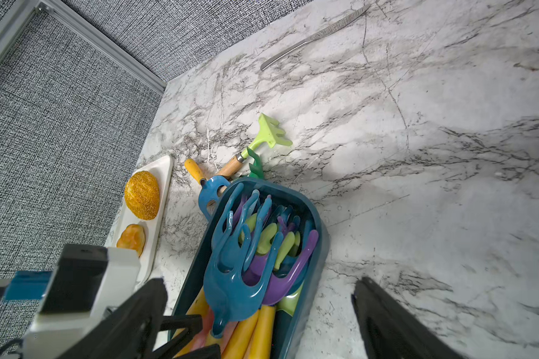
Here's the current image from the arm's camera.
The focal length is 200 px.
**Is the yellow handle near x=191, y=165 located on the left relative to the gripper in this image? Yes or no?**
Yes

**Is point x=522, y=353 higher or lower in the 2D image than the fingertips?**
Lower

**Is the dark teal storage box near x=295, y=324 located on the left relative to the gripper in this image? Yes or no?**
No

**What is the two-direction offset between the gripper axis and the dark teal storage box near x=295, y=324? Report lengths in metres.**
Right 0.033 m / down 0.113 m

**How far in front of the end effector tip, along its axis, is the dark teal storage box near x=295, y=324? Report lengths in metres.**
0.050 m

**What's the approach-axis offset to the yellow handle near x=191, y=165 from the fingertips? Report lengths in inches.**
14.3 in

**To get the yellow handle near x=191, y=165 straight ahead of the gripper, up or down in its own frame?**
Down

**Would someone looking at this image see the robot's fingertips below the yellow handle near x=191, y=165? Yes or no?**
Yes

